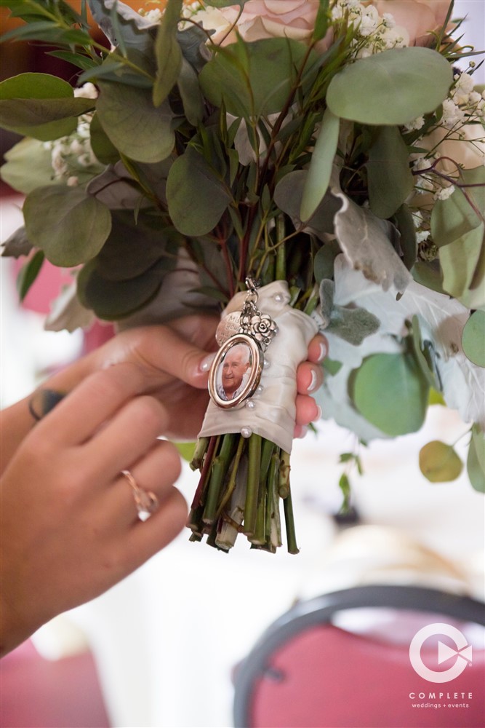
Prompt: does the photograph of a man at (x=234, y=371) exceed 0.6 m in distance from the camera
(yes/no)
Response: No

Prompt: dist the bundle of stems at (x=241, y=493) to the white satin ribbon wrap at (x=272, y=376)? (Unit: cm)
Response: 5.6 cm

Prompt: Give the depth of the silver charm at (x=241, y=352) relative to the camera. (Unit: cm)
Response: 39.1 cm

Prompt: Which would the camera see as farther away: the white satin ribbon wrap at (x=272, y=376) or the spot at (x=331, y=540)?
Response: The spot at (x=331, y=540)

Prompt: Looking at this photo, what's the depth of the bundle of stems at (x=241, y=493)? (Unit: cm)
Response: 39.2 cm

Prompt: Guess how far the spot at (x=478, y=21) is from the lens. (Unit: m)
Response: 0.466 m

